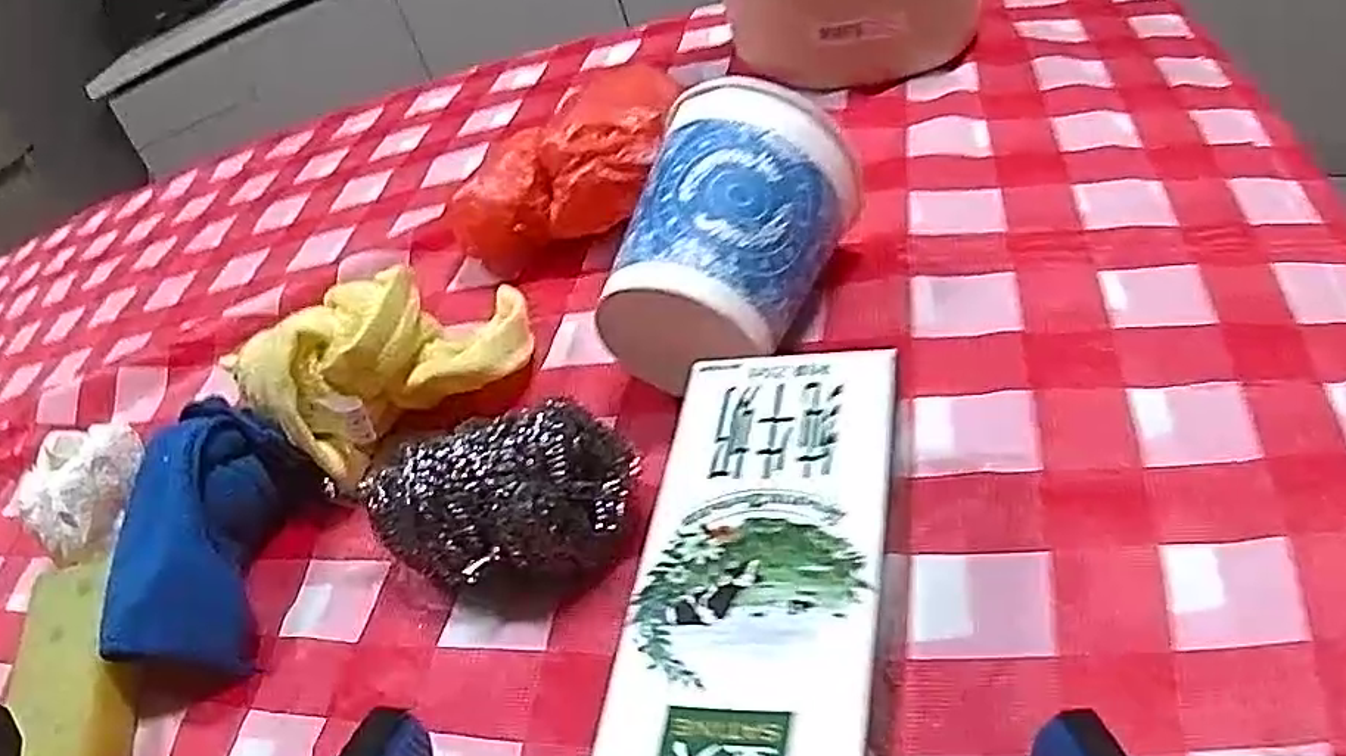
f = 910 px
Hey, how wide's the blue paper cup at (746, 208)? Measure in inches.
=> about 2.3 inches
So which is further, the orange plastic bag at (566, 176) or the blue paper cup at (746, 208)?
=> the orange plastic bag
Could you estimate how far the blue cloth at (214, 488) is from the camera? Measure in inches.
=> about 10.2 inches
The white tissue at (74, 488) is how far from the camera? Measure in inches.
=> about 10.8 inches
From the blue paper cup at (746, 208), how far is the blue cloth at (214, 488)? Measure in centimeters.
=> about 18.9 centimeters
